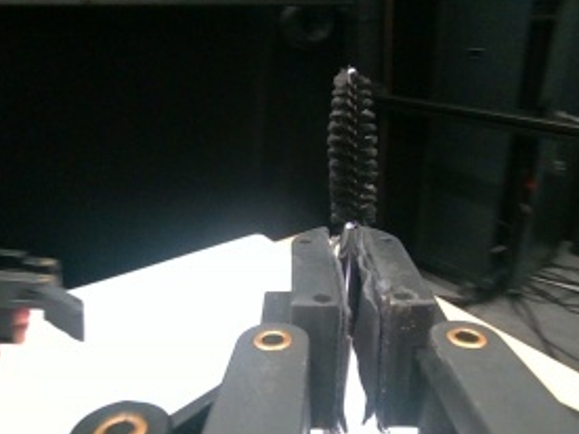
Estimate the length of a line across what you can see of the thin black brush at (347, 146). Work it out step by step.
True span ≈ 1.2 cm
Endpoints: (328, 146), (376, 146)
Apparent span = 376 − 328 = 48 px
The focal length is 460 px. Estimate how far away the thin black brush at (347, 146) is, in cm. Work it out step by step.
Distance = focal length × true span ÷ apparent span = 460 × 1.2 ÷ 48 = 11.5 cm
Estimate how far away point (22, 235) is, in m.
1.093
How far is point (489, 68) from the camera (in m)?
1.395
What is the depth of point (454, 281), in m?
1.739
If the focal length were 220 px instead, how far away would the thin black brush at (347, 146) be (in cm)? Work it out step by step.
Distance = focal length × true span ÷ apparent span = 220 × 1.2 ÷ 48 = 5.5 cm
